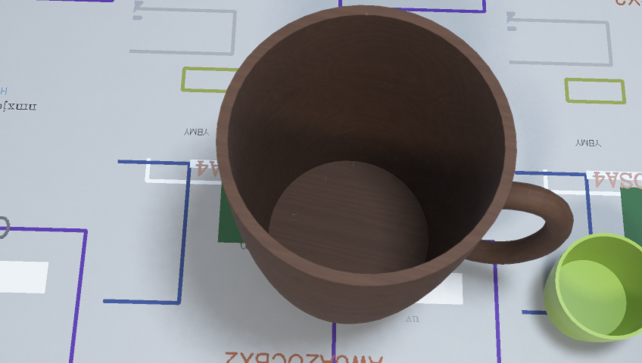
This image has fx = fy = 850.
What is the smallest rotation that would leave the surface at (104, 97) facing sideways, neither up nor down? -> 90 deg
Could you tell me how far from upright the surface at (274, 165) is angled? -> 6 deg
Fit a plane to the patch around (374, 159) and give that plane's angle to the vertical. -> 8 deg
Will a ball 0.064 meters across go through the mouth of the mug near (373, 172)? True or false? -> true
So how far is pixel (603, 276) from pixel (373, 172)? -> 0.116 meters
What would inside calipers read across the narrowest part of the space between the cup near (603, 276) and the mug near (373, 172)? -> 0.015 meters
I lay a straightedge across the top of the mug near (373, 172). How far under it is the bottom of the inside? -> 0.124 meters
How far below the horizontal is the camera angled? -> 72 deg
